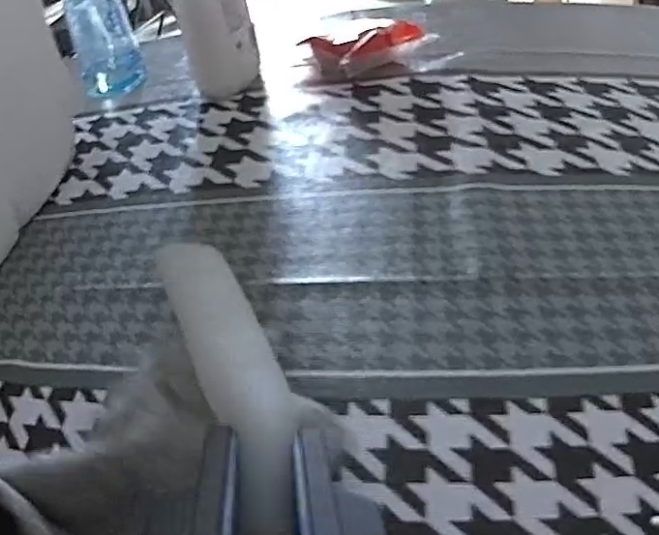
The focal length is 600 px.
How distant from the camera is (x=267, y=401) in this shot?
130 mm

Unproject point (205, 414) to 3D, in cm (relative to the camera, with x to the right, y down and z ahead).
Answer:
(-3.1, 3.7, 14.3)

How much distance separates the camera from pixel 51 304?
236mm

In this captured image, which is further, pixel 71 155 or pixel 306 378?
pixel 71 155

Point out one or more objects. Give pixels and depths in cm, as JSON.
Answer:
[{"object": "blue spray bottle", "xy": [94, 22], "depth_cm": 38.4}, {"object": "flat white stick", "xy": [229, 351], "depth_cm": 14.3}, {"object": "red packet", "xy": [360, 46], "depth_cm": 35.4}]

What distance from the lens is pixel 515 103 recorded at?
0.319 meters

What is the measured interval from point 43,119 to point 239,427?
24.8cm

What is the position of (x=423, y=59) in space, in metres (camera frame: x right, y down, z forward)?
(0.065, -0.139, 0.377)

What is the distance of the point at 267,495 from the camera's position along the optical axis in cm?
11.7

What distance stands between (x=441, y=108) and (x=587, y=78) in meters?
0.107

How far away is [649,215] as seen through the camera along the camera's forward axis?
9.05 inches

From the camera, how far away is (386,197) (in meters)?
0.261

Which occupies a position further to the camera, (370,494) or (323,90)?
(323,90)

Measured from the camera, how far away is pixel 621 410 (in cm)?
16.2

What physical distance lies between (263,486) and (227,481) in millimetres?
24

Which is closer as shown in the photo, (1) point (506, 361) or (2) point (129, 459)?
(2) point (129, 459)

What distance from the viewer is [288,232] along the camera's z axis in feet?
0.821

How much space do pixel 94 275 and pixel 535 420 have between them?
0.189 m
